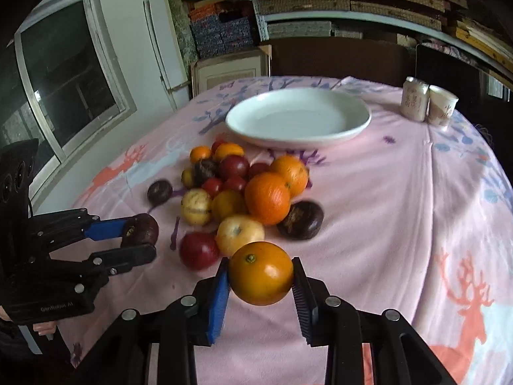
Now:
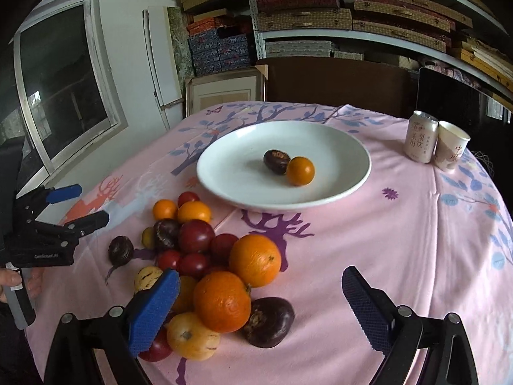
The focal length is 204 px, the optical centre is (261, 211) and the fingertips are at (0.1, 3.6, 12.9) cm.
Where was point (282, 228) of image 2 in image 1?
[304, 160]
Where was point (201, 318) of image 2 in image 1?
[251, 212]
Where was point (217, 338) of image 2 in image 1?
[262, 232]
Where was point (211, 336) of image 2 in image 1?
[258, 228]
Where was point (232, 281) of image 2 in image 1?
[276, 178]
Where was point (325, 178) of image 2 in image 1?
[335, 124]
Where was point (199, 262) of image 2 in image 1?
[240, 183]
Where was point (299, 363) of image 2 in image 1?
[333, 253]
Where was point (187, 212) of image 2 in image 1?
[223, 151]
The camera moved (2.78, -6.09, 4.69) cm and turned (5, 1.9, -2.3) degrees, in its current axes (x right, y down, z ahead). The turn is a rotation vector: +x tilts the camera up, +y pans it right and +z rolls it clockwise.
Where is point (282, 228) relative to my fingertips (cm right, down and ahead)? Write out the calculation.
Match in image 1: (304, 160)
Lens distortion: small
Corrected for the turn = (304, 160) rotated by (-5, -1.9, 2.3) degrees = (298, 180)
Parallax in y = 180 - 228 = -48 px
Pixels from centre = 180 - 211 = -31 px
Depth = (focal length * move down - pixels from centre * move ahead) / parallax = (204 * (-6.09) - (-31) * 4.69) / (-48) = (-1242.36 - (-145.39)) / (-48) = -1096.97 / (-48) = 22.9 cm
Right of the camera = (x - centre x) * depth / focal length = (282 - 261) * 22.9 / 204 = 2.4 cm
Down from the camera = (y - centre y) * depth / focal length = (228 - 211) * 22.9 / 204 = 1.9 cm
Offset = (right, down, depth) - fingertips = (2.4, 1.9, 22.9) - (0.1, 3.6, 12.9) = (2.3, -1.7, 10.0) cm
Between the fingers? no
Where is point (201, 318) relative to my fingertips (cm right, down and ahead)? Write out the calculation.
Match in image 1: (251, 212)
Lens distortion: too large to triangulate
Depth ≈ 12.3 cm
Right of the camera ≈ -4.2 cm
Down from the camera ≈ 7.4 cm
Offset = (right, down, depth) - fingertips = (-4.2, 7.4, 12.3) - (0.1, 3.6, 12.9) = (-4.3, 3.8, -0.6) cm
Between the fingers? no
